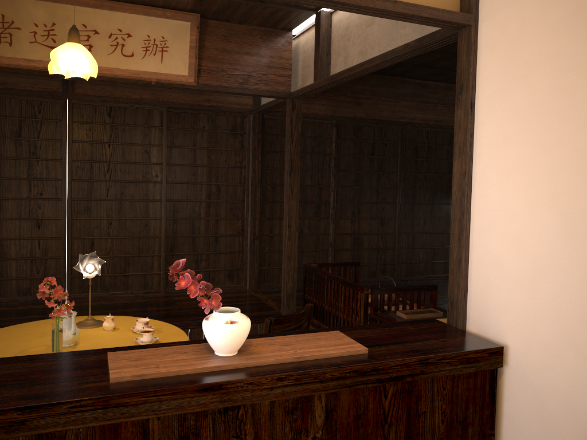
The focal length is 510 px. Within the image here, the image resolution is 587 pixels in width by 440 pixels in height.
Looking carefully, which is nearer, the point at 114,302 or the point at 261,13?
the point at 261,13

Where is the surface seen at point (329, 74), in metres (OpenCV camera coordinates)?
(0.29, -1.05, 4.08)

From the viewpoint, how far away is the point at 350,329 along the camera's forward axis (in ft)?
7.99

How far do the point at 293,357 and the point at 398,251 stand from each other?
4740mm

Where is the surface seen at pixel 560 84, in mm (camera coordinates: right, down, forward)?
(1058, -479, 2015)

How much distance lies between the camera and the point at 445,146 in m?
6.72

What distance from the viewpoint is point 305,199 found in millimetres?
6049

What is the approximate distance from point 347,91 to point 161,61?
8.66ft

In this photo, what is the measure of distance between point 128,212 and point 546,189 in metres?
4.21

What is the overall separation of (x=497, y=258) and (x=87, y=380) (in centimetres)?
177

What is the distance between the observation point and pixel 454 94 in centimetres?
671

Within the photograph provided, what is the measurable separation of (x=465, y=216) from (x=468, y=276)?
294 mm

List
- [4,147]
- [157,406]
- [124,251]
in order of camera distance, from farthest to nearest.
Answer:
[124,251]
[4,147]
[157,406]

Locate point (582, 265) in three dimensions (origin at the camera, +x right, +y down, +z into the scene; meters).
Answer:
(1.09, 0.23, 1.92)

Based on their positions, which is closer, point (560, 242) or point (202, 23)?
point (560, 242)

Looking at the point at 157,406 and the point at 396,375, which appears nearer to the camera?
the point at 157,406

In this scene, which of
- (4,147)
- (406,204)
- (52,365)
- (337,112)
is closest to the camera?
(52,365)

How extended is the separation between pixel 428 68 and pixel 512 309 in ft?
13.7

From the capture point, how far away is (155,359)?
1896mm

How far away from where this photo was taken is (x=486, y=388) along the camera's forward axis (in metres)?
2.22

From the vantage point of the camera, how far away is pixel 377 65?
10.7 feet

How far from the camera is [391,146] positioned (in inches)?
252

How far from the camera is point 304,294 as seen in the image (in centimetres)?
458
